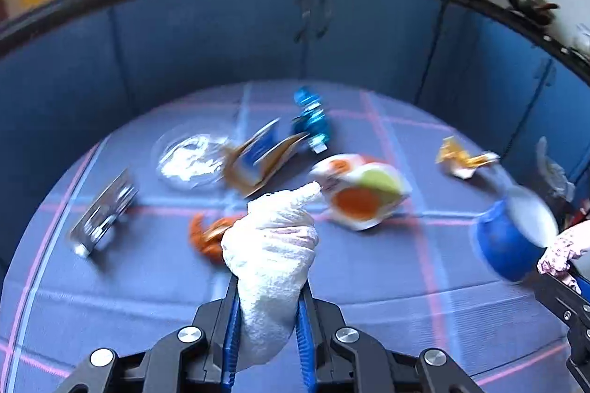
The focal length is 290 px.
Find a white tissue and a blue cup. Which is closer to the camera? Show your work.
White tissue: pixel (268, 247), depth: about 10.4 cm
Blue cup: pixel (512, 253), depth: about 18.0 cm
Compare the depths: 10.4 < 18.0
Answer: white tissue
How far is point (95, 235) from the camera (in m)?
0.197
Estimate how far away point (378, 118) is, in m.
0.331
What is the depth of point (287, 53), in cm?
52.3
